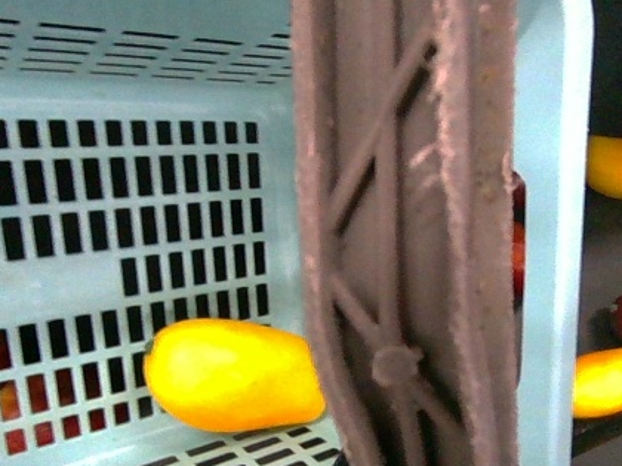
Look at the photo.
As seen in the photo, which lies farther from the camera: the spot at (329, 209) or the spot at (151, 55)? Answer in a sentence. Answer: The spot at (151, 55) is deeper.
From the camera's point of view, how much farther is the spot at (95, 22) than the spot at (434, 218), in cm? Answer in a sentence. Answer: I'd say 15.9 centimeters.
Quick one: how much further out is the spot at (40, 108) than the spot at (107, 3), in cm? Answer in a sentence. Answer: The spot at (40, 108) is 8.7 centimeters farther back.
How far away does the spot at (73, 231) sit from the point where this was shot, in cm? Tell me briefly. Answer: Estimated at 31.0 centimeters.
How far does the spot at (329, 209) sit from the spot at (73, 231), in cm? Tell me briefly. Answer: About 27.0 centimeters, straight-line.
